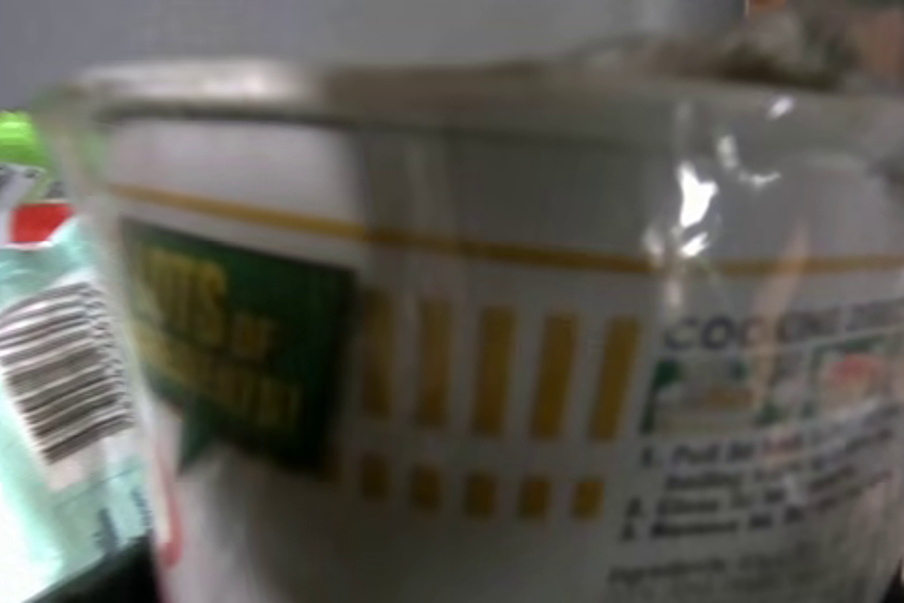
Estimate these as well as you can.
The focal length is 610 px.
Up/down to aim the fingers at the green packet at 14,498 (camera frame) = up
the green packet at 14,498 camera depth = 0.09 meters
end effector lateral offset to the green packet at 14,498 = left 0.07 meters
